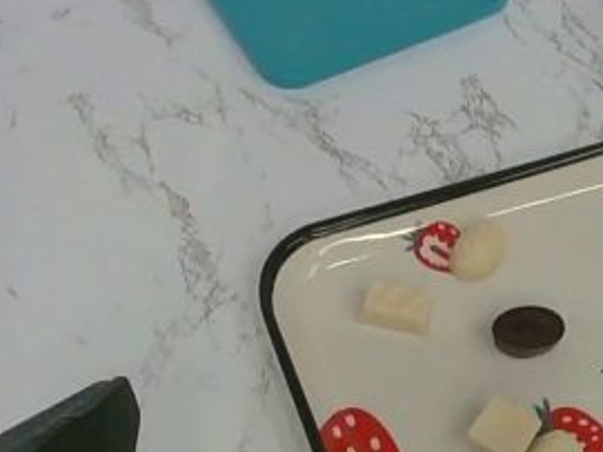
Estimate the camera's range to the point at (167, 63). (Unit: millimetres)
Around 551 mm.

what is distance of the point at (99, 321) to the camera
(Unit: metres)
Around 0.454 m.

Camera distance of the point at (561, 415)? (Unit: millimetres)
Around 423 mm.

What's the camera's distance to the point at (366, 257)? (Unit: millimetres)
Around 471 mm.

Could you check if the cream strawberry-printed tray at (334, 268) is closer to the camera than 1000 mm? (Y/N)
Y.

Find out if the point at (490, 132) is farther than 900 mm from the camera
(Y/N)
N.

